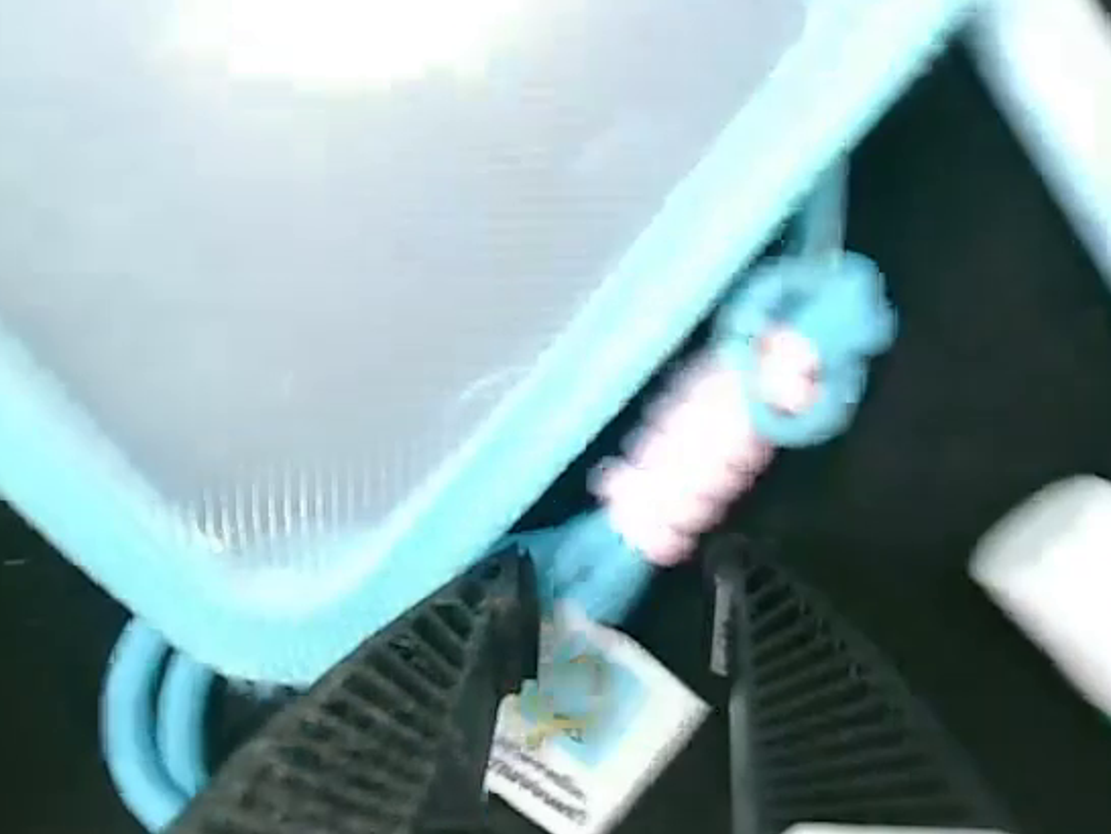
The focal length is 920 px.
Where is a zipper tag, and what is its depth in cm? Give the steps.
Position in the image: (580, 749)
Edge pixels: (523, 814), (640, 645)
Apparent size = sqrt((640 - 523)^2 + (814 - 645)^2) = 206 px
Actual size ≈ 3.1 cm
Depth = focal length * actual size / apparent size = 920 * 3.1 / 206 = 13.8 cm
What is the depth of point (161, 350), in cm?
13.8
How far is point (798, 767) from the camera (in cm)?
9.1
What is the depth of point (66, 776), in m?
0.15
